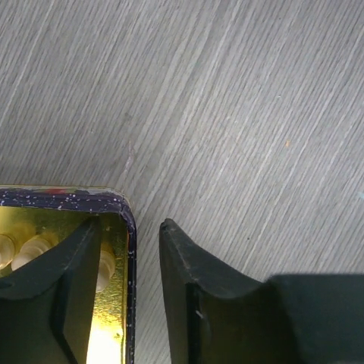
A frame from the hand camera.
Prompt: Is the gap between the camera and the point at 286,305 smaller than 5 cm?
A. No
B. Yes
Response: B

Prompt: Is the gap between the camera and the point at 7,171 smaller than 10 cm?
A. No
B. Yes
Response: A

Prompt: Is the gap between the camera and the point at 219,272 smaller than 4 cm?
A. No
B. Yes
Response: A

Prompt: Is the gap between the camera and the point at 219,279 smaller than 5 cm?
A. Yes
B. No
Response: B

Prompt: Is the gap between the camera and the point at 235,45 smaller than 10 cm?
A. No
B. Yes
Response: A

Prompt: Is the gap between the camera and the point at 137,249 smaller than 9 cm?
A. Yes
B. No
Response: B

